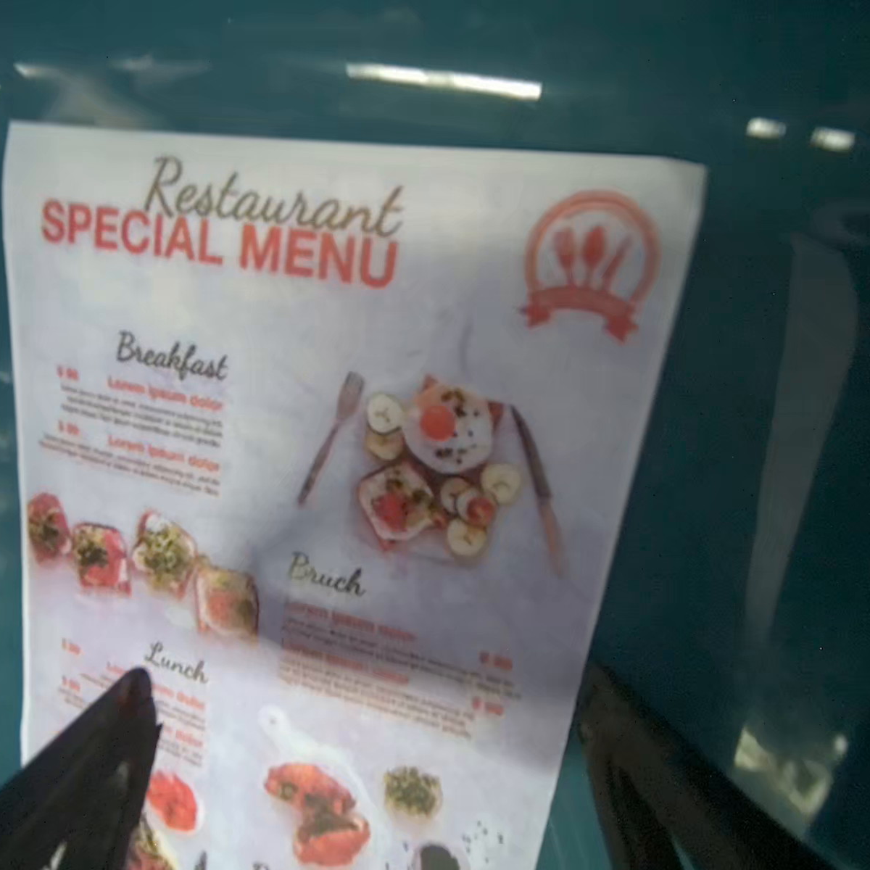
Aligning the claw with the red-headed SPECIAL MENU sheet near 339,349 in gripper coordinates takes 0.01 m to the left and 0.06 m up.
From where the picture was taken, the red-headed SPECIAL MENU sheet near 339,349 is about 0.10 m away.
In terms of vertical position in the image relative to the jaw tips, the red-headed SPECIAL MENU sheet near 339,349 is further up.
